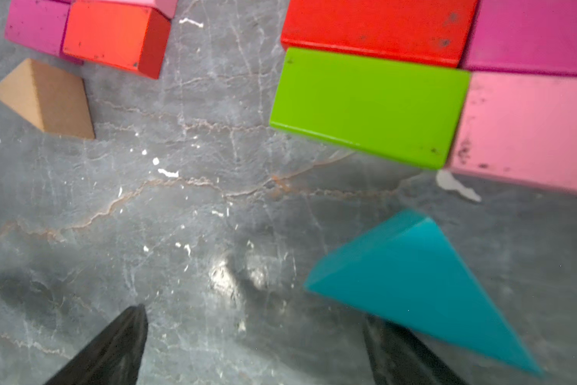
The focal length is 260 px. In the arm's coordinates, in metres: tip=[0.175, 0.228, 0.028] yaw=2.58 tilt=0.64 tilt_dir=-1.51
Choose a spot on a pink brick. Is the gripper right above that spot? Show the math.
Pink brick: pixel (549, 132)
Going straight down, the gripper lands at: (276, 295)
Error right in the image ≈ 0.085 m
Error up in the image ≈ 0.060 m
Image right, in the arm's axes = (cos(yaw), sin(yaw)) = (cos(2.58), sin(2.58)) = (-0.846, 0.533)
Image up, in the arm's axes = (-sin(yaw), cos(yaw)) = (-0.533, -0.846)
Move = error right × image right + error up × image up = 0.085 × (-0.846, 0.533) + 0.060 × (-0.533, -0.846) = (-0.104, -0.005) m
Goal = tip + move = (0.175, 0.228) + (-0.104, -0.005) = (0.071, 0.223) m
Length of the move = √((-0.104)² + (-0.005)²) = 0.104 m
Lined up (within 0.02 m)? 0.104 ≥ 0.02, so no
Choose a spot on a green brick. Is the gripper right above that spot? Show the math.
Green brick: pixel (369, 108)
Going straight down, the gripper lands at: (276, 295)
Error right in the image ≈ 0.039 m
Error up in the image ≈ 0.072 m
Image right, in the arm's axes = (cos(yaw), sin(yaw)) = (cos(2.58), sin(2.58)) = (-0.846, 0.533)
Image up, in the arm's axes = (-sin(yaw), cos(yaw)) = (-0.533, -0.846)
Move = error right × image right + error up × image up = 0.039 × (-0.846, 0.533) + 0.072 × (-0.533, -0.846) = (-0.071, -0.040) m
Goal = tip + move = (0.175, 0.228) + (-0.071, -0.040) = (0.104, 0.188) m
Length of the move = √((-0.071)² + (-0.040)²) = 0.081 m
Lined up (within 0.02 m)? 0.081 ≥ 0.02, so no
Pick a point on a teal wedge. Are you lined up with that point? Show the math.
Teal wedge: pixel (413, 289)
Going straight down, the gripper lands at: (276, 295)
Error right in the image ≈ 0.049 m
Error up in the image ≈ 0.020 m
Image right, in the arm's axes = (cos(yaw), sin(yaw)) = (cos(2.58), sin(2.58)) = (-0.846, 0.533)
Image up, in the arm's axes = (-sin(yaw), cos(yaw)) = (-0.533, -0.846)
Move = error right × image right + error up × image up = 0.049 × (-0.846, 0.533) + 0.020 × (-0.533, -0.846) = (-0.052, 0.009) m
Goal = tip + move = (0.175, 0.228) + (-0.052, 0.009) = (0.123, 0.237) m
Length of the move = √((-0.052)² + 0.009²) = 0.053 m
Lined up (within 0.02 m)? 0.053 ≥ 0.02, so no
